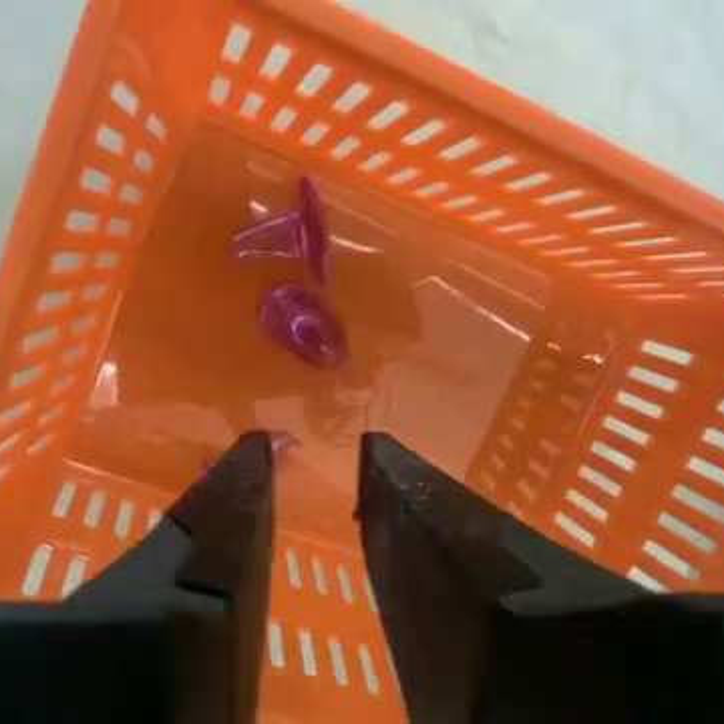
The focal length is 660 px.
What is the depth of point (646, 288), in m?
0.15
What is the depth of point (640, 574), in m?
0.15
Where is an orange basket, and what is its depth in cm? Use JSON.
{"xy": [626, 358], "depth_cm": 16.4}
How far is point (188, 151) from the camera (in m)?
0.14
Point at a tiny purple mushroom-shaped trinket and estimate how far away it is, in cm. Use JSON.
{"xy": [292, 238], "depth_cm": 14.9}
